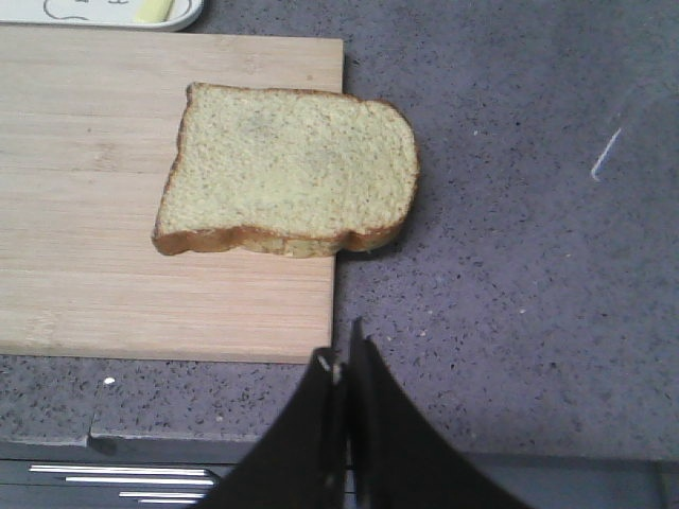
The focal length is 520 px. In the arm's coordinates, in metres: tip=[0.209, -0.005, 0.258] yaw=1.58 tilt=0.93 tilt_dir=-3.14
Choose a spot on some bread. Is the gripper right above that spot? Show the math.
Bread: at (302, 174)
Going straight down, the gripper lands at: (350, 486)
Offset right in the picture ≈ -0.024 m
Offset up in the picture ≈ 0.156 m
Picture right, in the arm's axes = (cos(yaw), sin(yaw)) = (cos(1.58), sin(1.58)) = (-0.009, 1.000)
Picture up, in the arm's axes = (-sin(yaw), cos(yaw)) = (-1.000, -0.009)
Move = offset right * picture right + offset up * picture up = -0.024 * (-0.009, 1.000) + 0.156 * (-1.000, -0.009) = (-0.156, -0.025) m
New position = tip + move = (0.209, -0.005) + (-0.156, -0.025) = (0.053, -0.030) m
Distance to move = sqrt((-0.156)^2 + (-0.025)^2) = 0.158 m
Lined up (within 0.02 m)? 0.158 >= 0.02, so no
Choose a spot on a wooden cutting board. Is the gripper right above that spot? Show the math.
Wooden cutting board: at (92, 100)
Going straight down, the gripper lands at: (350, 486)
Offset right in the picture ≈ -0.163 m
Offset up in the picture ≈ 0.231 m
Picture right, in the arm's axes = (cos(yaw), sin(yaw)) = (cos(1.58), sin(1.58)) = (-0.009, 1.000)
Picture up, in the arm's axes = (-sin(yaw), cos(yaw)) = (-1.000, -0.009)
Move = offset right * picture right + offset up * picture up = -0.163 * (-0.009, 1.000) + 0.231 * (-1.000, -0.009) = (-0.230, -0.165) m
New position = tip + move = (0.209, -0.005) + (-0.230, -0.165) = (-0.021, -0.170) m
Distance to move = sqrt((-0.230)^2 + (-0.165)^2) = 0.283 m
Lined up (within 0.02 m)? 0.283 >= 0.02, so no
